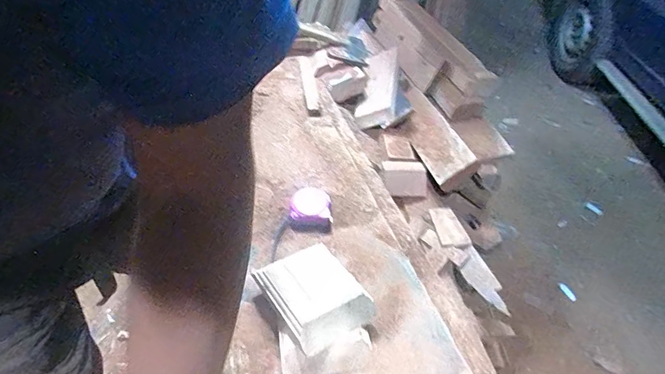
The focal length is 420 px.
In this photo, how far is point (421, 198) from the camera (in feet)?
3.404

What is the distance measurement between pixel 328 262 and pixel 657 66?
8.094 feet

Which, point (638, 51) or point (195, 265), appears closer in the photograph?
point (195, 265)

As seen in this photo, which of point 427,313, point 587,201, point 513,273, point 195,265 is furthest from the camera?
point 587,201

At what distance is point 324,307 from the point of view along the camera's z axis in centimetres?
51.6

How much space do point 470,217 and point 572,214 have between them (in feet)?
3.505

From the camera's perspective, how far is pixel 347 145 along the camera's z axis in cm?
94.8

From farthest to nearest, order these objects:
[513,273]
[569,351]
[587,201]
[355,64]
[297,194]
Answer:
[587,201]
[513,273]
[569,351]
[355,64]
[297,194]

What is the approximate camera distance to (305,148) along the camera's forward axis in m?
0.906

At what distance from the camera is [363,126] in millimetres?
1172

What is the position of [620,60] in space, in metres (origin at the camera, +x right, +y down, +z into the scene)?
(1.659, -0.730, 2.386)

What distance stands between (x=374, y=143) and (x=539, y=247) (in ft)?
3.608

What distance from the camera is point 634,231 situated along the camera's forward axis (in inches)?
73.86

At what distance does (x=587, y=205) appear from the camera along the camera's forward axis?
2.001 metres

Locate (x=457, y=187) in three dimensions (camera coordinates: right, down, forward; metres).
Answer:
(0.352, 0.002, 1.171)

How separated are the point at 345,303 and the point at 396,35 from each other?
1.106 metres

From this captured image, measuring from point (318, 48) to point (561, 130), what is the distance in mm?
1762

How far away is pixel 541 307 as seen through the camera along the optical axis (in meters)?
1.599

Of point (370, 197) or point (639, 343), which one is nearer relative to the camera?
point (370, 197)

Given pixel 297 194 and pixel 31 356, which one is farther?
pixel 297 194

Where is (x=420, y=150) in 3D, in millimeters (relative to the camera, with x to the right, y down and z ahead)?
(231, -94, 1087)

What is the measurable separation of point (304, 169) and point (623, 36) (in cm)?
239.0

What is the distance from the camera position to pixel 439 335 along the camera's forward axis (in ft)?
1.808
